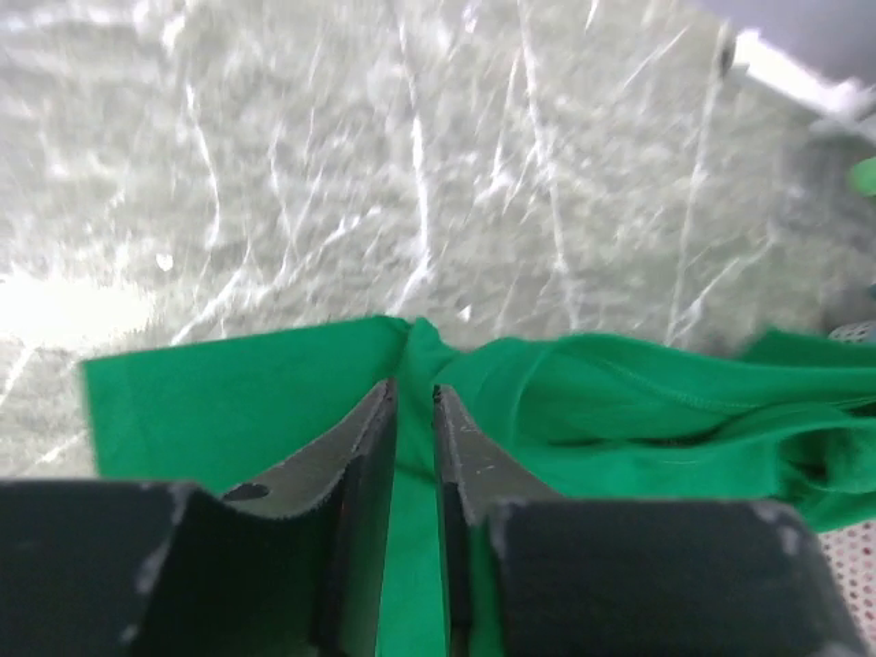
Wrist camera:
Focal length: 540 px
Query: whats the distance to the green cloth at (552, 414) from the gripper fingers
Result: 190 millimeters
